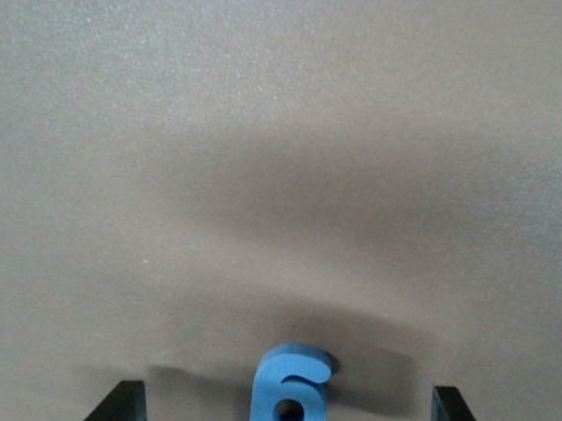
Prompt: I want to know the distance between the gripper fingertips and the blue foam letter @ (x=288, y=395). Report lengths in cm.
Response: 1.9 cm.

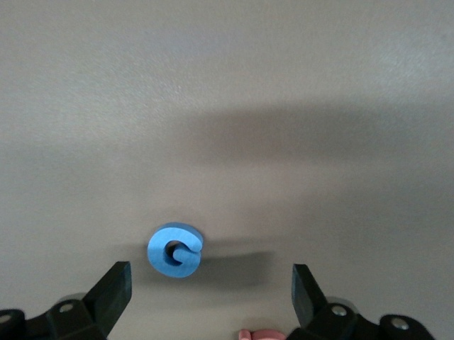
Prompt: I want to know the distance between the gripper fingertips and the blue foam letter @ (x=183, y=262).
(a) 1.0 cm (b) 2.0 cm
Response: (b)

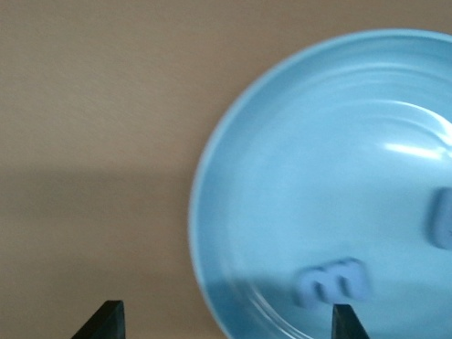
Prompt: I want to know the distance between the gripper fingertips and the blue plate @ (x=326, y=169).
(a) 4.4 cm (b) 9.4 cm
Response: (b)

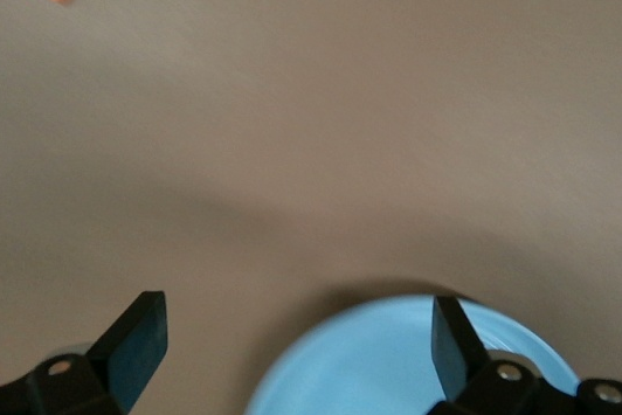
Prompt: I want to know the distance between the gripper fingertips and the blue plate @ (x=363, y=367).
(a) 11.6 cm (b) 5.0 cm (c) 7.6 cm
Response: (a)

